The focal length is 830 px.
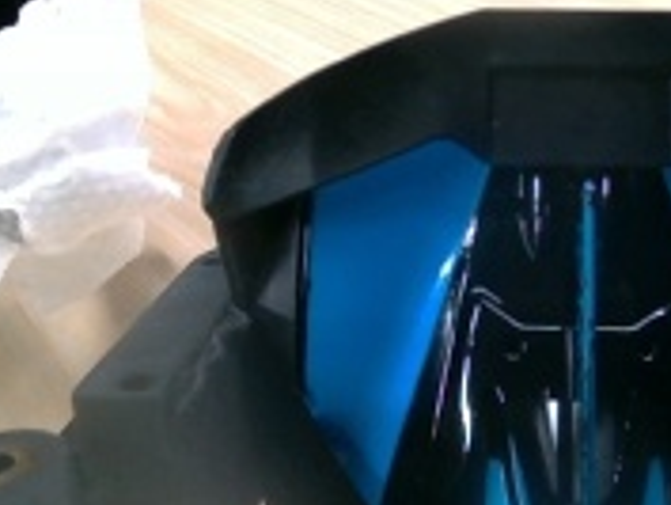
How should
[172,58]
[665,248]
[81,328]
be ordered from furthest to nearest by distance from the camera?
[172,58], [81,328], [665,248]

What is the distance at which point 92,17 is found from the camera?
22.8 centimetres

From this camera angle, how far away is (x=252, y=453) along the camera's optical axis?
0.274 ft

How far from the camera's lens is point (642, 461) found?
0.072 meters

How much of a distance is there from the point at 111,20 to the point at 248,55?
0.664 ft

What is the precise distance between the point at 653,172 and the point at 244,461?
0.047 metres

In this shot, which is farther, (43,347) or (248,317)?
(43,347)

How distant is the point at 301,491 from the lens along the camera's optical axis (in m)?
0.079

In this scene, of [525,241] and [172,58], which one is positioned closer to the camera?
[525,241]

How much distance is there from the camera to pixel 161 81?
440mm

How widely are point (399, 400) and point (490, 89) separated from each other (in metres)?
0.029

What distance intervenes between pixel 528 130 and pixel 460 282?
0.015 m

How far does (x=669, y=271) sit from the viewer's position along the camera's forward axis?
0.069 meters

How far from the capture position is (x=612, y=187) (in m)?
0.069

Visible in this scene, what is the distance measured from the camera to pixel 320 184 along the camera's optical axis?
0.074 meters

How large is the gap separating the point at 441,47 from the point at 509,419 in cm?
3.4

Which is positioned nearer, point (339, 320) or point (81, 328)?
point (339, 320)

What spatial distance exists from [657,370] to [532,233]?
0.017 meters

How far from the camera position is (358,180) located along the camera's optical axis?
0.243ft

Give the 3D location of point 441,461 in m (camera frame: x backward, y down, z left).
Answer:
(-0.076, 0.019, -0.010)

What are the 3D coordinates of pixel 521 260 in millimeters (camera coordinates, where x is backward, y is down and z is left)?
(-72, 1, -17)

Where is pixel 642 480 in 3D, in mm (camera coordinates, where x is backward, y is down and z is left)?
(-72, 21, -28)

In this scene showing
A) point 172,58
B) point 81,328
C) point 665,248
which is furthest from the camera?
point 172,58
